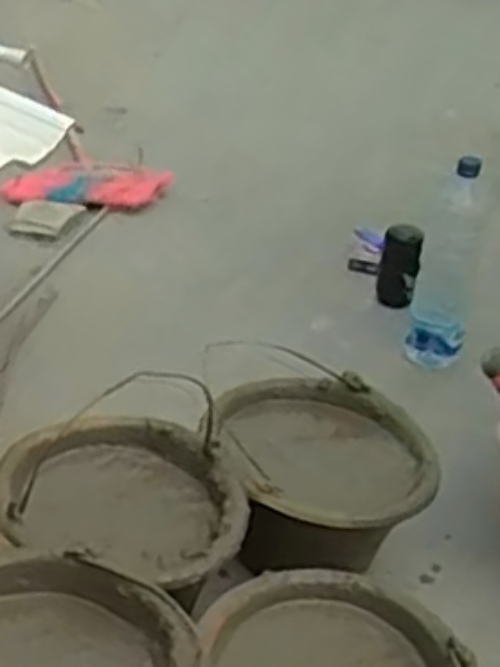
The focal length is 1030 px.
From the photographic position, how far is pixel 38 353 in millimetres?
1466

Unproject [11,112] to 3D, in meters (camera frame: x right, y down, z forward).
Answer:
(-0.303, -0.277, 1.336)

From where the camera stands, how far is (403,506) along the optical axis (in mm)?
1051

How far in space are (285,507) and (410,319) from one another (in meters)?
0.60

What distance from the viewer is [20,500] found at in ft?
3.15

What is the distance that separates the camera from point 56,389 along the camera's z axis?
139.9 centimetres

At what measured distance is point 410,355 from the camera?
61.19 inches

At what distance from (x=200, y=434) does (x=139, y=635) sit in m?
0.25

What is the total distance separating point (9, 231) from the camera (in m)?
1.77

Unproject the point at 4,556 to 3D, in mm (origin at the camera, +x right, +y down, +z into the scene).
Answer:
(-222, 201, 905)

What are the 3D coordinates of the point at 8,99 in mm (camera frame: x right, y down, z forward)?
(-314, -299, 1364)

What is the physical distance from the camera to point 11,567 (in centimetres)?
90.0

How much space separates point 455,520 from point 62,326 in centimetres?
66.4

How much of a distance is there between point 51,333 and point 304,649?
0.75 m

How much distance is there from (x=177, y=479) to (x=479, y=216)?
600 millimetres

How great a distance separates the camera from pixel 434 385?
1468 millimetres

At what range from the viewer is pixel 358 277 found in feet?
5.77
